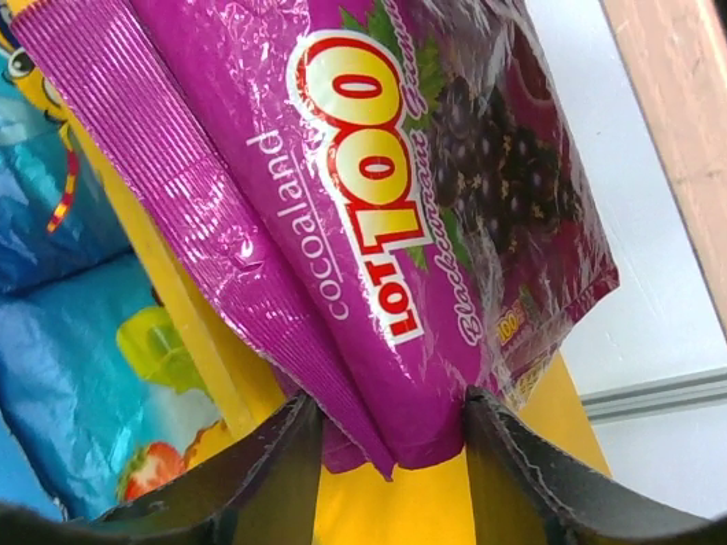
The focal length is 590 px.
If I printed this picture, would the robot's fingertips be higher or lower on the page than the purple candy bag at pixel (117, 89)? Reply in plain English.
In the picture, the robot's fingertips appear lower than the purple candy bag at pixel (117, 89).
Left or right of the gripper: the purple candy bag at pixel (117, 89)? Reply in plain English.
Relative to my fingers, the purple candy bag at pixel (117, 89) is on my left.
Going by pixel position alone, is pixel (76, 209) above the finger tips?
Yes.
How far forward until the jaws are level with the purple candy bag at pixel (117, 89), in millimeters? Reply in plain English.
The remaining forward travel before the fingers are even with the purple candy bag at pixel (117, 89) is 23 mm.
